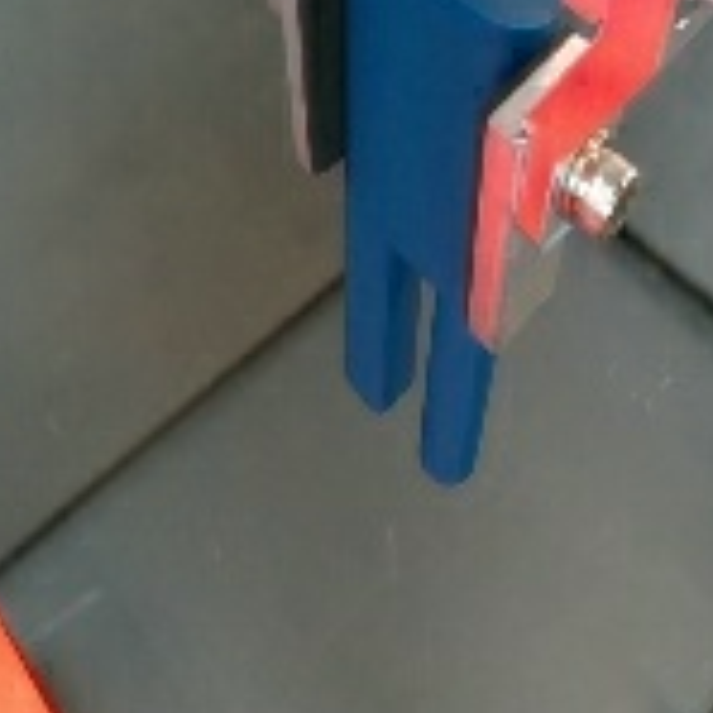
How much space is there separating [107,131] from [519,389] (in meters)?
0.19

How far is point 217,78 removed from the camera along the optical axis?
1.043 ft

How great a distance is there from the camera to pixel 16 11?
279 mm

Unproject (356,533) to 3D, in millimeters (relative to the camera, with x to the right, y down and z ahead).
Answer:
(0, 53, 297)

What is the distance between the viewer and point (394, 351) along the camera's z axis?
0.18 m

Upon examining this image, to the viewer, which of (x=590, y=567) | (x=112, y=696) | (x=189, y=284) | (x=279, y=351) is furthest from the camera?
(x=279, y=351)

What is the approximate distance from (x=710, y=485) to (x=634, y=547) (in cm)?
4.3

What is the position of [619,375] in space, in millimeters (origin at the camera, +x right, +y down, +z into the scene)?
(120, 6, 335)

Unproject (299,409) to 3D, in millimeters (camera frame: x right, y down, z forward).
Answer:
(-25, 17, 325)

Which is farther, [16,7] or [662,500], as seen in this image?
[662,500]

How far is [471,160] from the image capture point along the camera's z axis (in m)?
0.12

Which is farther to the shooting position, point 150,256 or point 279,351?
point 279,351

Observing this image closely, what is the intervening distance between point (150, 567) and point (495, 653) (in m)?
0.13

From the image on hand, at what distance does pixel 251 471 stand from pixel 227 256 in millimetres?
70

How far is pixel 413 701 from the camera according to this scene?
26.5 centimetres

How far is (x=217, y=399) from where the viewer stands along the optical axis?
0.33 metres

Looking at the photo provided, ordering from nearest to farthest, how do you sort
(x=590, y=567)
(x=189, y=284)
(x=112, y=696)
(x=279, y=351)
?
(x=112, y=696) → (x=590, y=567) → (x=189, y=284) → (x=279, y=351)

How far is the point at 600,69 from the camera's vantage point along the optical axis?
9.9cm

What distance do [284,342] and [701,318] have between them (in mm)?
198

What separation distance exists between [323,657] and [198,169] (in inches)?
6.19

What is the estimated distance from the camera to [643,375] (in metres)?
0.34

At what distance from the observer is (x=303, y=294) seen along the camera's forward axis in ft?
1.12

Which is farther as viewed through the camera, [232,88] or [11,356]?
[232,88]
